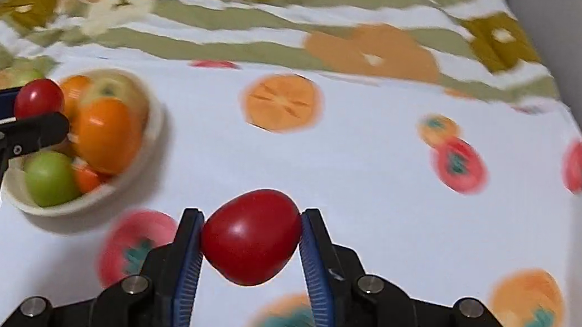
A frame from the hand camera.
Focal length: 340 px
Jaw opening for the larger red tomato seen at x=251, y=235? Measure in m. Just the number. 0.034
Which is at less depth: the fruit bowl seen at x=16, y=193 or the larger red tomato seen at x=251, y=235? larger red tomato
